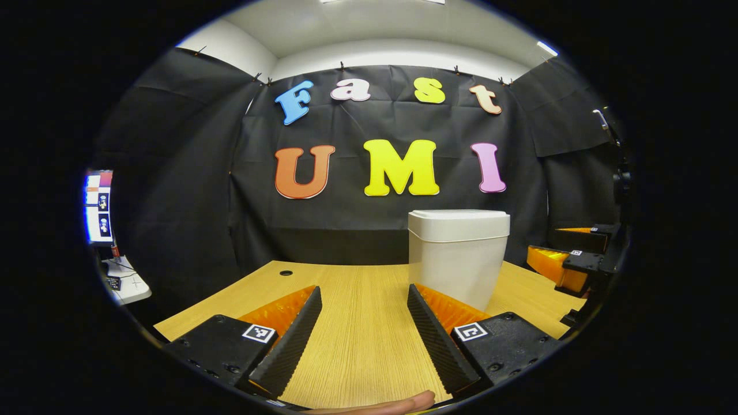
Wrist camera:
The estimated depth of the bin at 458,259 from the camera is 28 centimeters.
The straight-line distance between the pale wooden desktop at 358,322 and the bin at 458,259 is 28 centimeters.
The range offset of the spot at 411,137 beyond the pale wooden desktop at 358,322 is 46 centimeters.
The real-world distance between the spot at 411,137 and the spot at 387,210 is approximately 43 centimeters.
Out of the spot at 433,85 and the spot at 258,318, closest to the camera is the spot at 258,318.
The spot at 403,108 has a depth from the camera of 83 centimeters.
The spot at 302,230 appears at a camera distance of 77 centimeters.
